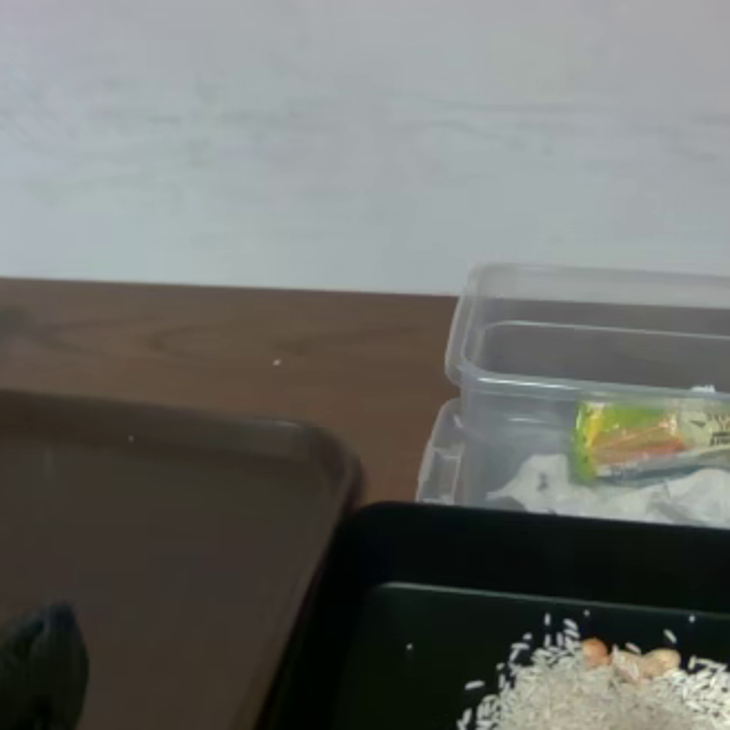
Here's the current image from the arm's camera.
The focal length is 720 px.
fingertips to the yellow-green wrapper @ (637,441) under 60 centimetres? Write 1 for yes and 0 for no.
1
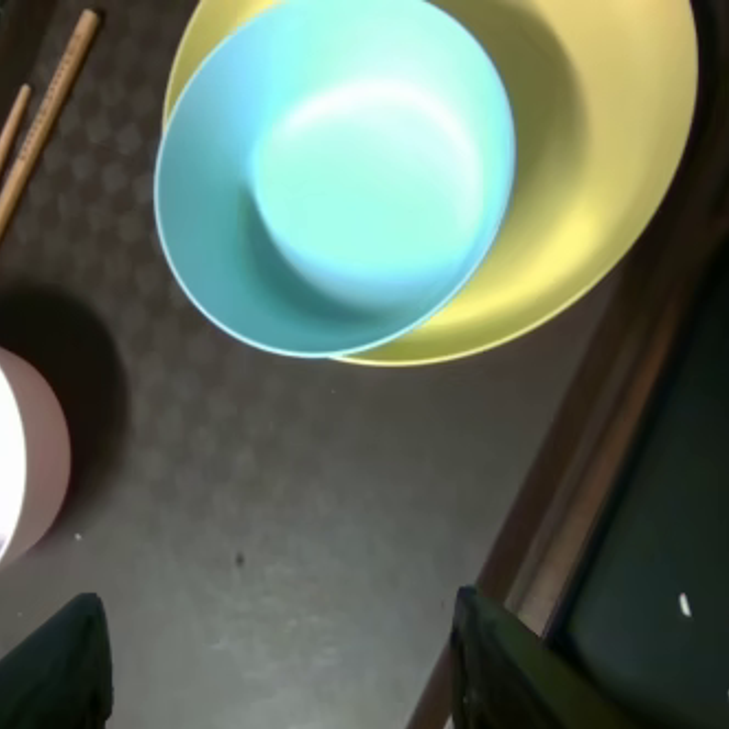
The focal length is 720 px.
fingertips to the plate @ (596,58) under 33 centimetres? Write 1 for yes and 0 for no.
1
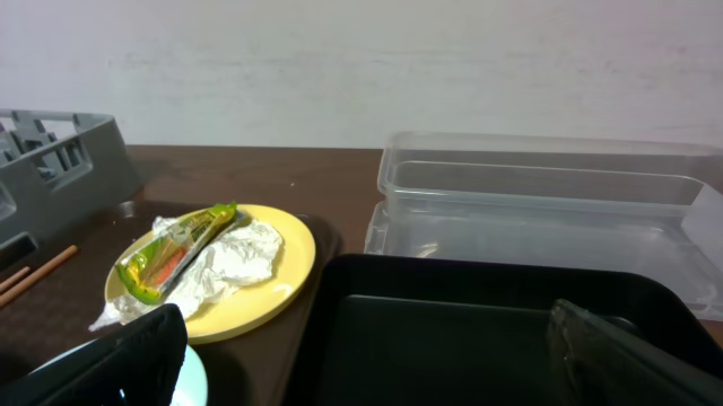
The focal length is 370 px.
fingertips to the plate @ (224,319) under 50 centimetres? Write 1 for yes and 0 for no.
1
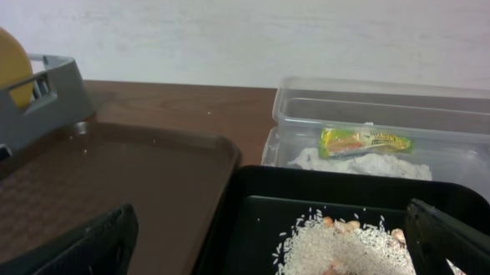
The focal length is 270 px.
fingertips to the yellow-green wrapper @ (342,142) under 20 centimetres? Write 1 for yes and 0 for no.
0
